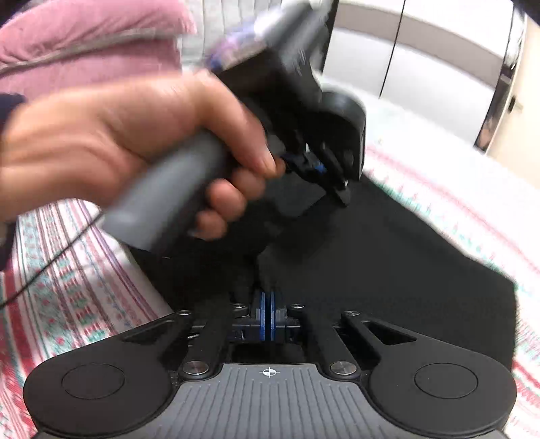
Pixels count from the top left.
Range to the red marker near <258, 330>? I can't see the red marker here.
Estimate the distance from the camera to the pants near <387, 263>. 224 mm from the camera.
